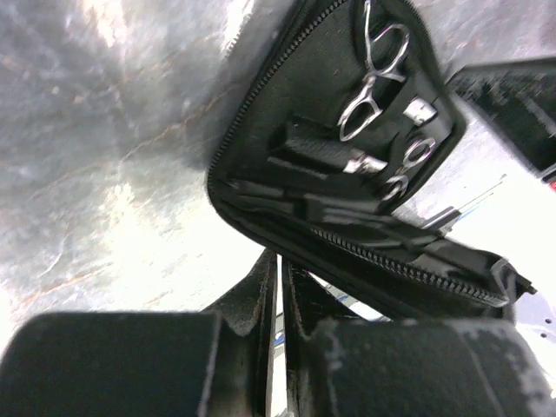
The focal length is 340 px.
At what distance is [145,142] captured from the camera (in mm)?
115

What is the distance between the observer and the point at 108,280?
0.483ft

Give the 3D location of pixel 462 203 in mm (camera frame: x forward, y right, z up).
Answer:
(568, 301, 10)

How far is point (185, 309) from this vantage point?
8.20 inches

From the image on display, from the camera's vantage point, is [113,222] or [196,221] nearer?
[113,222]

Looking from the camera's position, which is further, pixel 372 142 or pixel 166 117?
pixel 372 142

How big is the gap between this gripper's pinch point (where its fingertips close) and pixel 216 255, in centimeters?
5.4

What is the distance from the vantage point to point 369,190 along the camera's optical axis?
0.712 ft

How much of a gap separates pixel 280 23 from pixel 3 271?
12.6 centimetres

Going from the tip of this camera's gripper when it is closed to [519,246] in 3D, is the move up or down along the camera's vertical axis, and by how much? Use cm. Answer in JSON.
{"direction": "down", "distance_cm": 5.8}

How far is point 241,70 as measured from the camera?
121 millimetres

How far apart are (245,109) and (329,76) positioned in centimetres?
4.0

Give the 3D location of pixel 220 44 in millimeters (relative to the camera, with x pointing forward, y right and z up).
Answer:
(109, -20, 53)

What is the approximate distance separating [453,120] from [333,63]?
131 millimetres

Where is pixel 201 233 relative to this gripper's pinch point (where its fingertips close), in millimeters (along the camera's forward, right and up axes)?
(18, -39, 7)

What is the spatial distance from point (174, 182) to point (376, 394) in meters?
0.120

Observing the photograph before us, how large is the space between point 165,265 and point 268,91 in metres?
0.096

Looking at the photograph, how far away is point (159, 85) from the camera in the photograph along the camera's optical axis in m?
0.105

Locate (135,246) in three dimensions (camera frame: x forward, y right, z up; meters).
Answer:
(0.144, -0.063, -0.015)

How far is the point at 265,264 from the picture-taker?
0.390 ft

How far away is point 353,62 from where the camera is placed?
0.145 m

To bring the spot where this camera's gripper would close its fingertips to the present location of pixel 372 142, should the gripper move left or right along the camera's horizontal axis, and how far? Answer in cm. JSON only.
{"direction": "right", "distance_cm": 5.2}

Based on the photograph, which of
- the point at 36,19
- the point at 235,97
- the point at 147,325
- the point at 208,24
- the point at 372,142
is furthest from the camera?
the point at 372,142

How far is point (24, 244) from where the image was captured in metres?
0.111

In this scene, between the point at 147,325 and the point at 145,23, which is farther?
the point at 145,23

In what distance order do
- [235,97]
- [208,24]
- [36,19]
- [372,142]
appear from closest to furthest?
[36,19] → [208,24] → [235,97] → [372,142]

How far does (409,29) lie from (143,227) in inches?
5.87
